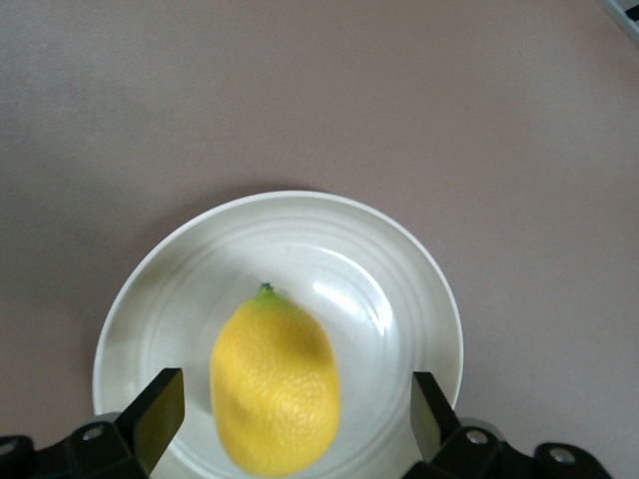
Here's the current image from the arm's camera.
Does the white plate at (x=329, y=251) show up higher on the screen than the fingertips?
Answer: Yes.
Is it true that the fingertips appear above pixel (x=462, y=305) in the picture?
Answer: No.
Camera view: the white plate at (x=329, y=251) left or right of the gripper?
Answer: Looks like right.
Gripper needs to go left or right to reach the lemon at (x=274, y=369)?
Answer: The answer is left.
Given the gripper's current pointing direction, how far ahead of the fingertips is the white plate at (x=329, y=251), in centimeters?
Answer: Something like 6.1 cm.
